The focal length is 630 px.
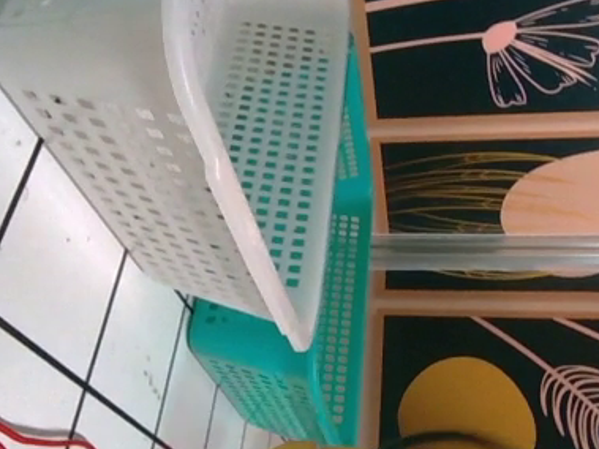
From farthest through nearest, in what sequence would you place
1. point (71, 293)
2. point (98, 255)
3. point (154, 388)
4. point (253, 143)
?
point (253, 143), point (154, 388), point (98, 255), point (71, 293)

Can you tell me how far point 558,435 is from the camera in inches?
31.74

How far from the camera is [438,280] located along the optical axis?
961 mm

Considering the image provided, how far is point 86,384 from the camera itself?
1.077 ft

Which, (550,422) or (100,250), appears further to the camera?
(550,422)

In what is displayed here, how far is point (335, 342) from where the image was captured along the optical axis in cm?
66.4

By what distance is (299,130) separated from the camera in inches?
18.88

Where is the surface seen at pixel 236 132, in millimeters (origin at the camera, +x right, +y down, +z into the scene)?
(-48, -70, 475)

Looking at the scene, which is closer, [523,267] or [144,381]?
[144,381]

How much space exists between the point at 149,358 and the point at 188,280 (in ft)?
0.252

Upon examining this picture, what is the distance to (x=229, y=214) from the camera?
0.796 feet

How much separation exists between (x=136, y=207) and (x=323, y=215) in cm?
16.6

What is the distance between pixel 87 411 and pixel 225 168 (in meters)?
0.180

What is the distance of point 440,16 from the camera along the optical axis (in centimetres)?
63.9

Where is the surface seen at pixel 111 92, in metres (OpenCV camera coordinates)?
(-0.069, -0.048, 0.229)

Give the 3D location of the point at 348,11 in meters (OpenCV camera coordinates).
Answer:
(0.043, -0.185, 0.550)

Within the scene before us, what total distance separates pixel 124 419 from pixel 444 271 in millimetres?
681

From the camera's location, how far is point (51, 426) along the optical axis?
0.298 m

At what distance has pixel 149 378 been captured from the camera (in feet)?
1.321

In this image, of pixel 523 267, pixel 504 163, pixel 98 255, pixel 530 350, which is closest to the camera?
pixel 98 255

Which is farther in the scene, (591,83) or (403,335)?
(403,335)

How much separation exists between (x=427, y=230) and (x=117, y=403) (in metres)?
0.676

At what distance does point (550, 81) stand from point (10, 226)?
1.978ft
